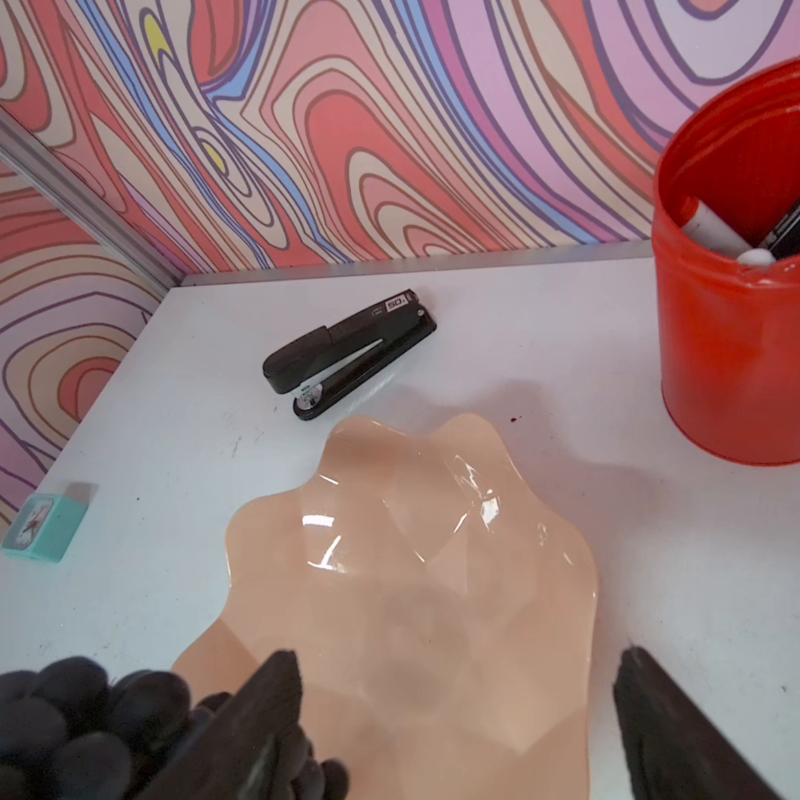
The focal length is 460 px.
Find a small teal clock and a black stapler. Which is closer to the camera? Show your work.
Small teal clock: at (41, 530), depth ≈ 46.7 cm
Black stapler: at (394, 324), depth ≈ 40.8 cm
Compare the depths: 40.8 < 46.7
Closer: black stapler
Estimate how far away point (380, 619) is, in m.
0.30
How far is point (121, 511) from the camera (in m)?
0.48
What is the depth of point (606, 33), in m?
0.30
